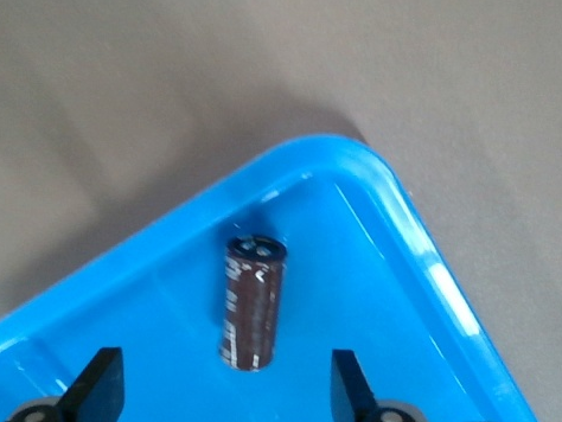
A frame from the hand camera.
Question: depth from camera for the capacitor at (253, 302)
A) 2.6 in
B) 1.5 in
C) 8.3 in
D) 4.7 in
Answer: C

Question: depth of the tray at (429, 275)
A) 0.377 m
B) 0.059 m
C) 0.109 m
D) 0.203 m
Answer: D

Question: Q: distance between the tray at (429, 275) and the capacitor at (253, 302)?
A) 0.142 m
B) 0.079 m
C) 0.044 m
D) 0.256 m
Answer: B

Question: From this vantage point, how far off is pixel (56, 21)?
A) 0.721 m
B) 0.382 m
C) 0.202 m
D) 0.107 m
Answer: C

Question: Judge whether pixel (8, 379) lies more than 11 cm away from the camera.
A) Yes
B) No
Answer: A

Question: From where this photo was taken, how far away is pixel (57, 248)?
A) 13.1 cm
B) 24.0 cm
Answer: B

